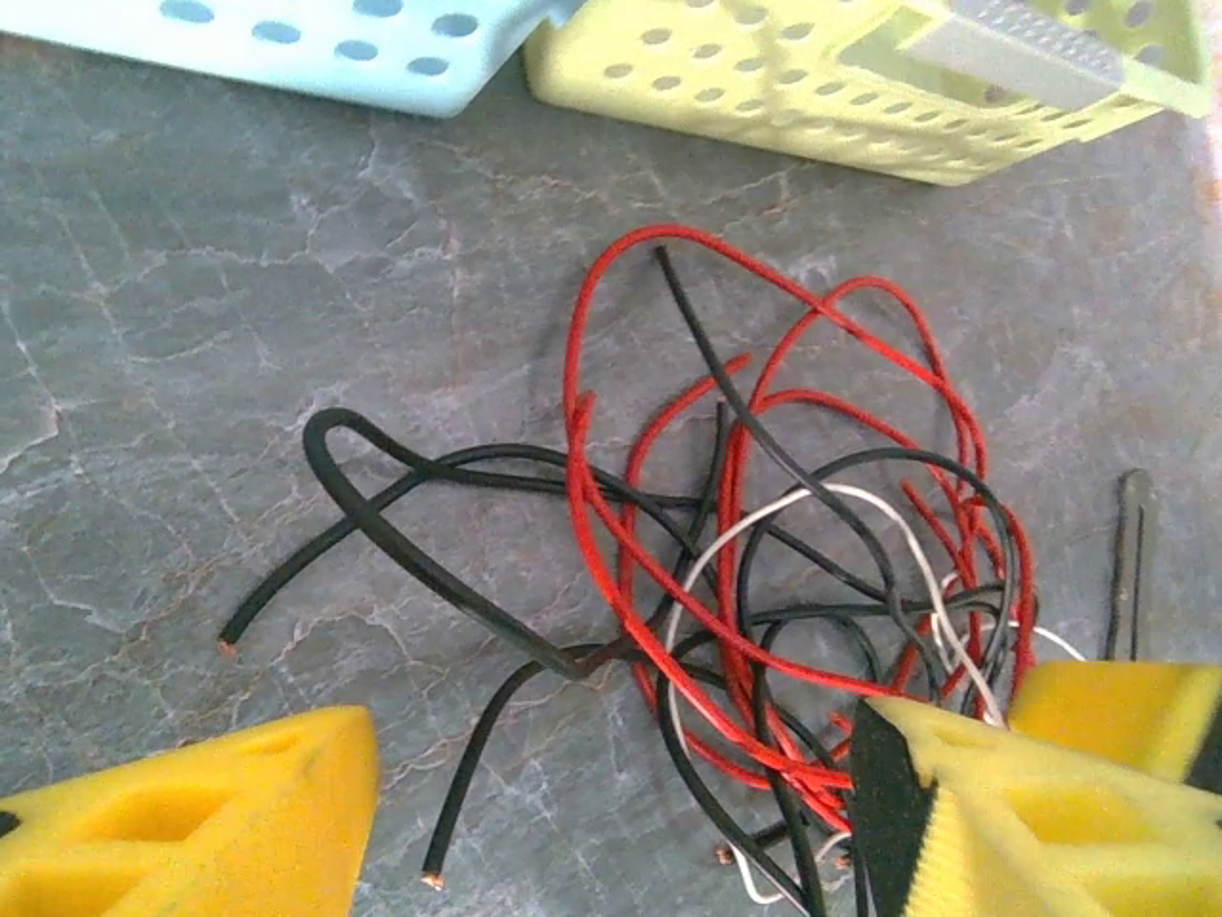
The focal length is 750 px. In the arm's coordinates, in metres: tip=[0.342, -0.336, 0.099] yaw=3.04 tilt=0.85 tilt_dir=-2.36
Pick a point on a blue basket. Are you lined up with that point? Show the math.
Blue basket: at (417, 56)
Spot straight below the gripper: (393, 681)
Gap right in the picture ≈ -0.010 m, after correcting for the viewing angle (in raw pixels, the point is right of the landing spot)
Gap up in the picture ≈ 0.125 m
Picture right, in the arm's axes = (cos(yaw), sin(yaw)) = (cos(3.04), sin(3.04)) = (-0.995, 0.101)
Picture up, in the arm's axes = (-sin(yaw), cos(yaw)) = (-0.101, -0.995)
Move = gap right × picture right + gap up × picture up = -0.010 × (-0.995, 0.101) + 0.125 × (-0.101, -0.995) = (-0.003, -0.125) m
New position = tip + move = (0.342, -0.336) + (-0.003, -0.125) = (0.339, -0.461) m
Length of the move = √((-0.003)² + (-0.125)²) = 0.125 m
Lined up (within 0.02 m)? 0.125 ≥ 0.02, so no
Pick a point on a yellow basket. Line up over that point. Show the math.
Yellow basket: at (927, 90)
Spot straight below the gripper: (393, 681)
Gap right in the picture ≈ 0.123 m
Gap up in the picture ≈ 0.151 m
Picture right, in the arm's axes = (cos(yaw), sin(yaw)) = (cos(3.04), sin(3.04)) = (-0.995, 0.101)
Picture up, in the arm's axes = (-sin(yaw), cos(yaw)) = (-0.101, -0.995)
Move = gap right × picture right + gap up × picture up = 0.123 × (-0.995, 0.101) + 0.151 × (-0.101, -0.995) = (-0.138, -0.138) m
New position = tip + move = (0.342, -0.336) + (-0.138, -0.138) = (0.204, -0.474) m
Length of the move = √((-0.138)² + (-0.138)²) = 0.195 m
Lined up before moving (within 0.02 m)? 0.195 ≥ 0.02, so no
